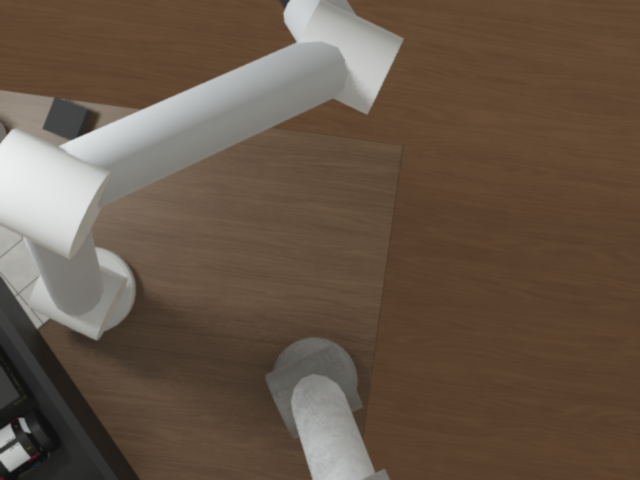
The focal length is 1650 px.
Query: What is the distance between the camera and the block located at (66,119)?
(A) 6.4 feet
(B) 11.6 feet
Result: A
Query: What is the distance between the camera and point (59,319)?
(A) 6.1 feet
(B) 9.2 feet
(C) 4.0 feet
Result: A
Query: How far apart are the jar located at (26,444) and the block located at (66,119) in real space, point to point?
(A) 1.3 feet
(B) 2.2 feet
Result: A
